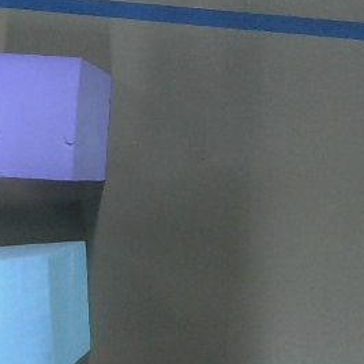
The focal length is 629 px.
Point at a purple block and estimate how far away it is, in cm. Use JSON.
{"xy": [26, 115], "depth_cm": 30.8}
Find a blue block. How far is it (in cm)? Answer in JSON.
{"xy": [3, 315], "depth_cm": 28.6}
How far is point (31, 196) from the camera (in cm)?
36.4
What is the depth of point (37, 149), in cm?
30.5
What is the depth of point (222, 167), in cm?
36.1
